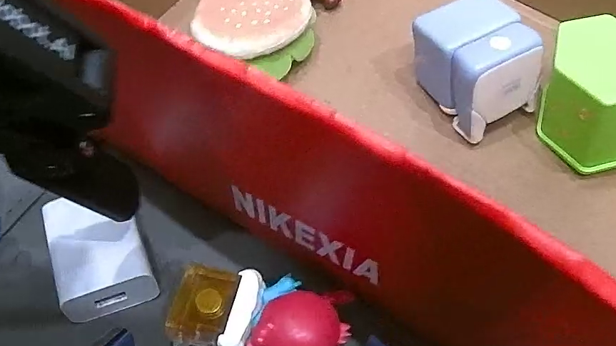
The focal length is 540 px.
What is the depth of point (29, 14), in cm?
8.6
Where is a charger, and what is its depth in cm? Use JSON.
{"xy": [99, 272], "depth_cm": 19.1}
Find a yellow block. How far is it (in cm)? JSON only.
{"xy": [200, 304], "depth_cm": 17.7}
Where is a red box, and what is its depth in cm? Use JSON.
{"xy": [306, 197], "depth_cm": 14.9}
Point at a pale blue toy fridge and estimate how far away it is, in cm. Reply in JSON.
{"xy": [477, 65], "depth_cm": 19.2}
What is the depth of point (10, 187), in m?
0.23
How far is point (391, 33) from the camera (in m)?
0.26
